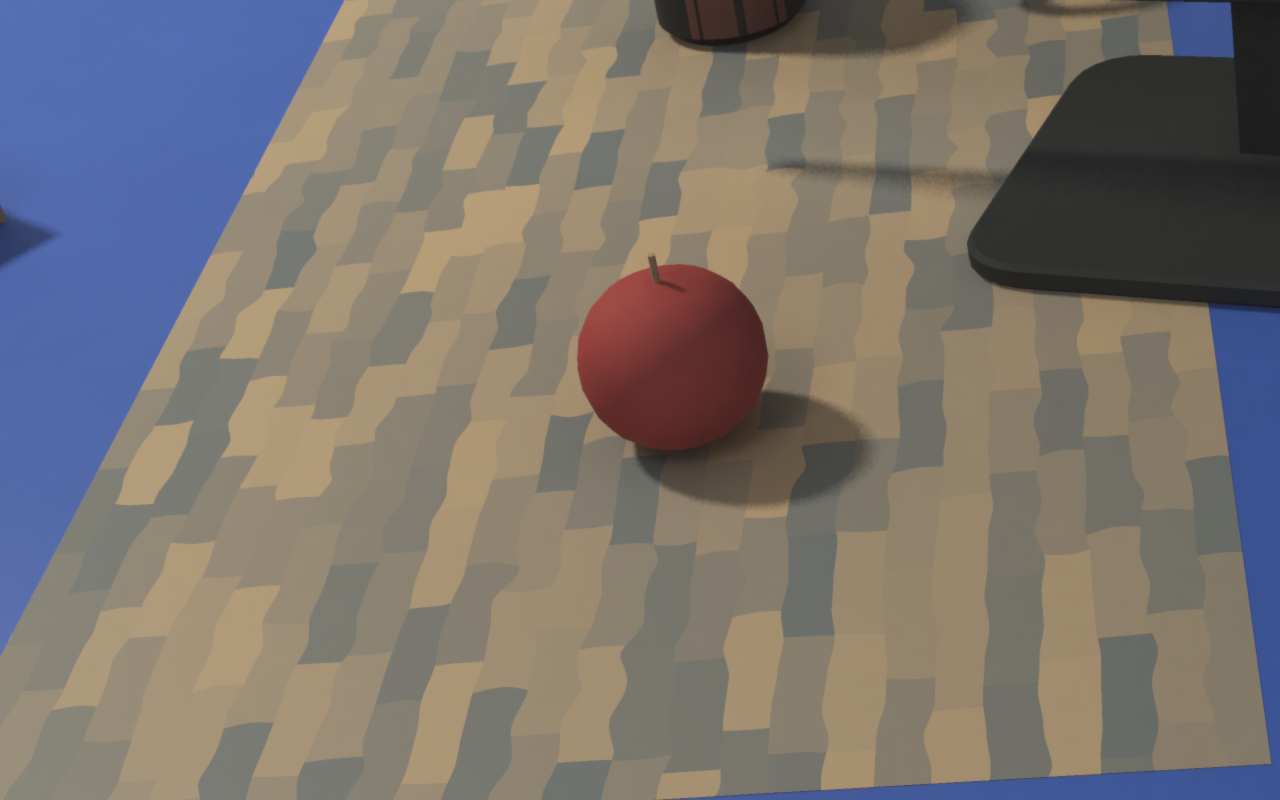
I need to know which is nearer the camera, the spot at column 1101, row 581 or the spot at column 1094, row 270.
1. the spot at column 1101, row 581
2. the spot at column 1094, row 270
1.
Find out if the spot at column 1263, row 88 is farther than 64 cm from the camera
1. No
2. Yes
2.
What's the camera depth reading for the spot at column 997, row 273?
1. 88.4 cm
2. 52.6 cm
1.
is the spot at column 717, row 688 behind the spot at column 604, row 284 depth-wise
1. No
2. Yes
1.
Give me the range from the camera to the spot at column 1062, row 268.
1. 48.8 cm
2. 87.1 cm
2.
